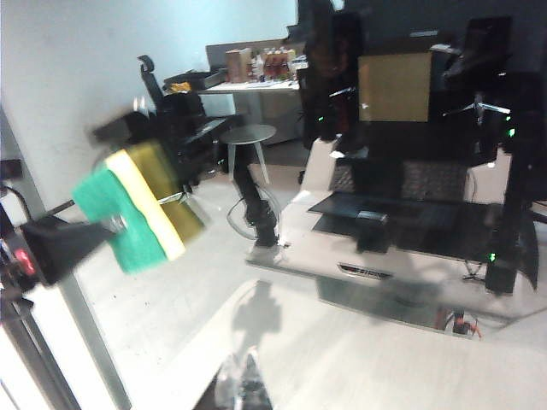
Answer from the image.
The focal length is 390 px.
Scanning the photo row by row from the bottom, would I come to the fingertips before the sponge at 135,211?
Yes.
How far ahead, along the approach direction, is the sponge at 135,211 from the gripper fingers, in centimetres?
That'd be 24.4 centimetres.
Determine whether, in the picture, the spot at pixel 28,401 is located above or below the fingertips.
In the picture, the spot at pixel 28,401 is below the fingertips.
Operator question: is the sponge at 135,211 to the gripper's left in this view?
Yes.
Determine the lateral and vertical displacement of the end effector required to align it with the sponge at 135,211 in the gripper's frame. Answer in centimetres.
You'd move 13.1 centimetres to the left and 11.6 centimetres down.
